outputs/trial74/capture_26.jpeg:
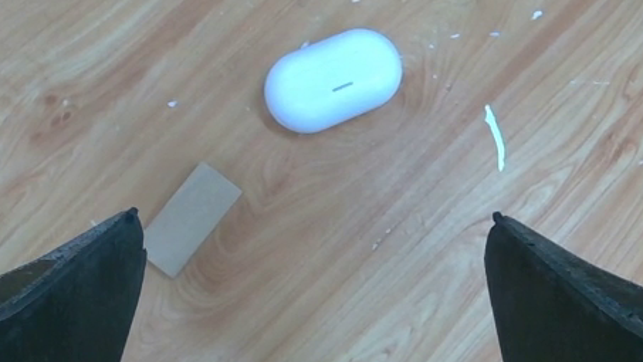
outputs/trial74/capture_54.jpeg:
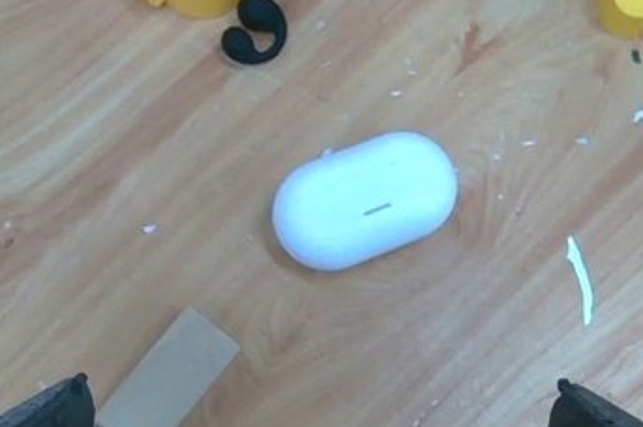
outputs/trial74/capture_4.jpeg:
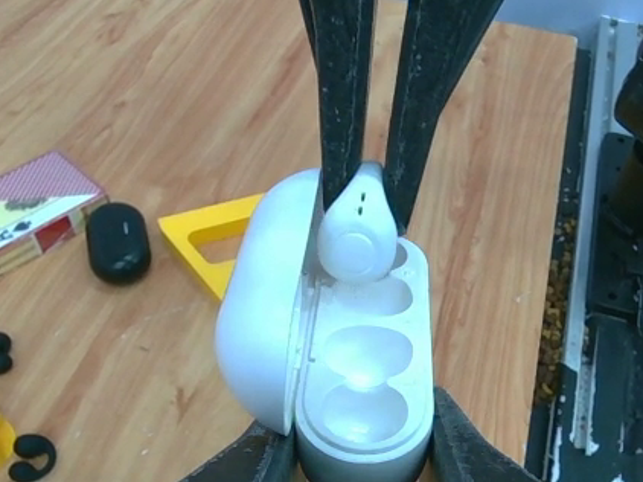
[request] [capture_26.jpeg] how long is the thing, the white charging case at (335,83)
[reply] 6.7 centimetres
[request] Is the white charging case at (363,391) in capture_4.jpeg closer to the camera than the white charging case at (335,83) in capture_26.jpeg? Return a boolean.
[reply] true
